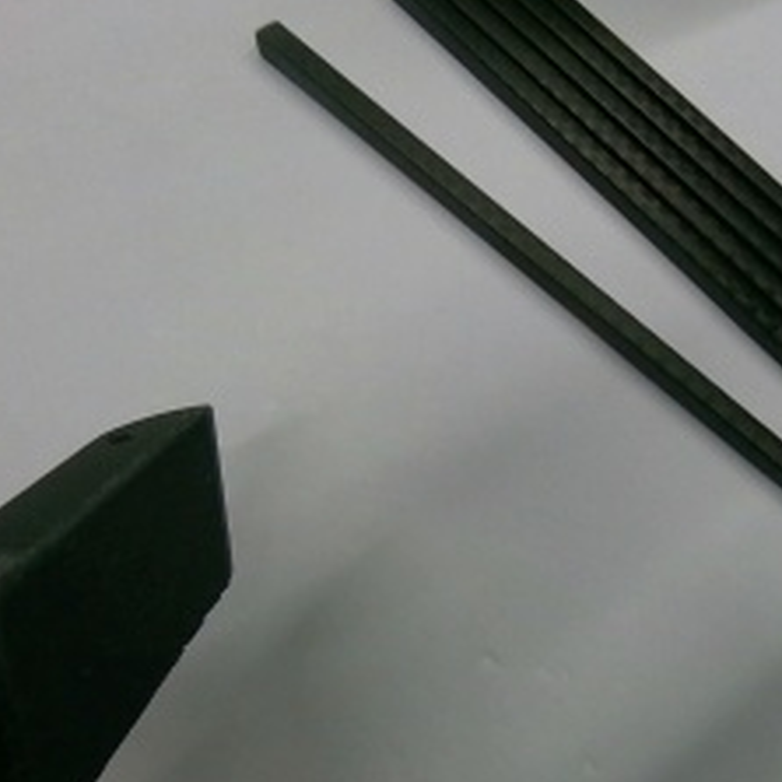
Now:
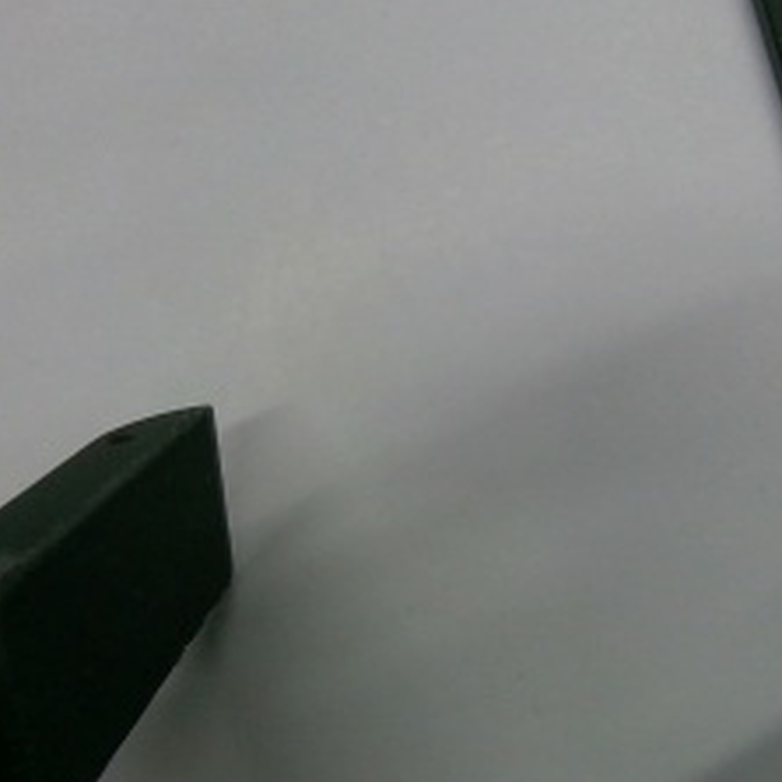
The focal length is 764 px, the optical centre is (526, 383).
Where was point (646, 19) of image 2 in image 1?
[191, 379]
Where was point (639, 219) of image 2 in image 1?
hidden
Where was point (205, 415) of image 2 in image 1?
on the gripper
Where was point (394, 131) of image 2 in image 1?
out of view
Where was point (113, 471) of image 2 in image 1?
on the gripper
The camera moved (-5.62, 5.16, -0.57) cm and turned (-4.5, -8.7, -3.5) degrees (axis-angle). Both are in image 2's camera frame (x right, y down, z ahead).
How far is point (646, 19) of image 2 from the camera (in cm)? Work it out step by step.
In image 1: (191, 379)
Lens distortion: small
Corrected for the turn = (191, 379) rotated by (4.5, 8.7, 3.5) degrees = (323, 304)
Disparity in x = 323 - 646 = -323 px
Pixels from centre = 323 - 526 = -203 px
Depth = (focal length · move right - pixels from centre · move ahead) / disparity = (764 · (-5.62) - (-203) · (-0.57)) / (-323) = (-4293.68 - 115.71) / (-323) = -4409.39 / (-323) = 13.7 cm
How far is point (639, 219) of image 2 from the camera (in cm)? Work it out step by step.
In image 1: hidden, so can't triangulate
Depth by eye ≈ 11.9 cm
